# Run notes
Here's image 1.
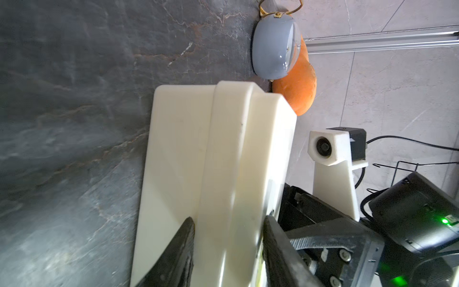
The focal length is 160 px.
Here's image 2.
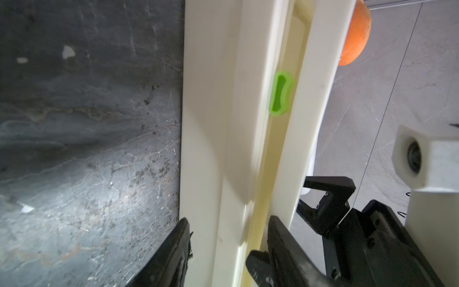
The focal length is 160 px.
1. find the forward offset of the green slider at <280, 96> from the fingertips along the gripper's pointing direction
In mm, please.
Around 21 millimetres.
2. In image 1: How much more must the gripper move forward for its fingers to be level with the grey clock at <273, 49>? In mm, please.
Around 197 millimetres.
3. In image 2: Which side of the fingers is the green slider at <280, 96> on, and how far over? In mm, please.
Right: 27 millimetres.
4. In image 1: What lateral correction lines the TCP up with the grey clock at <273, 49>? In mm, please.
Right: 64 millimetres.
